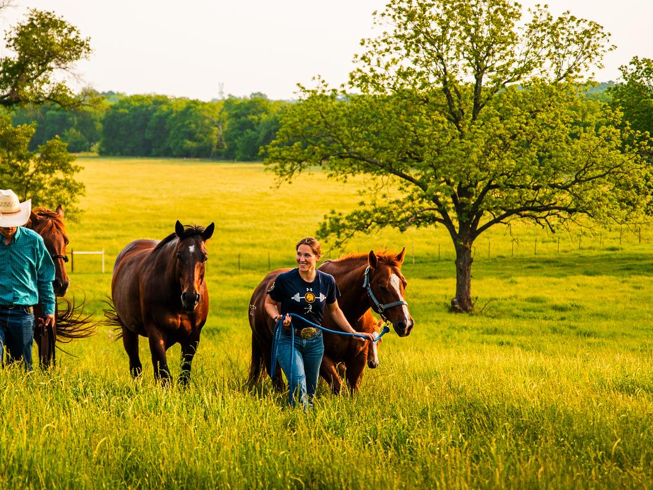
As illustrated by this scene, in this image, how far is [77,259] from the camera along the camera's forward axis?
261 ft

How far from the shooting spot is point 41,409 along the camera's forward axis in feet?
40.5

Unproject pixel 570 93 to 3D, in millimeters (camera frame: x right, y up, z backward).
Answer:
(8554, 5306, -51528)

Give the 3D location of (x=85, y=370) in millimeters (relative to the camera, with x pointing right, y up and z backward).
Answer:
(-3542, -1839, -21425)

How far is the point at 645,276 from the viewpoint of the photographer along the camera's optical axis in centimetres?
7068

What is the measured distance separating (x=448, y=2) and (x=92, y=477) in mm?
42782

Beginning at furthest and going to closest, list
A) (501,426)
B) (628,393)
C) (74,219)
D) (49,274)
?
(74,219) > (628,393) > (49,274) > (501,426)

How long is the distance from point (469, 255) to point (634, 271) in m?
21.8

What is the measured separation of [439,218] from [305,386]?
1498 inches

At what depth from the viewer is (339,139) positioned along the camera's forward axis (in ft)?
175

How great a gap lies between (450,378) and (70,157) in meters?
37.3

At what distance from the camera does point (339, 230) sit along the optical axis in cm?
5251

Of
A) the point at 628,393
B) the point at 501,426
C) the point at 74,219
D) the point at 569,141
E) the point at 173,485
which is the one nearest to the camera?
the point at 173,485

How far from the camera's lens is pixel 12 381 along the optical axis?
14105 millimetres

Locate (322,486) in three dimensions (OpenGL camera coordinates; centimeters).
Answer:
(-3, -166, -1006)

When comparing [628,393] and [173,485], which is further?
[628,393]

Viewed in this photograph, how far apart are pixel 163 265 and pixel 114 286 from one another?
4321mm

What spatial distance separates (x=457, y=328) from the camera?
49.7 meters

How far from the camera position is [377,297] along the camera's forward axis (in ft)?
53.2

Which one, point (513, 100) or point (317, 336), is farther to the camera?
point (513, 100)

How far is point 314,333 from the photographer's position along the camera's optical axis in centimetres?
1506

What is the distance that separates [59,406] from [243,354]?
1461cm

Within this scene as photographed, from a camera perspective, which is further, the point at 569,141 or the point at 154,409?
the point at 569,141
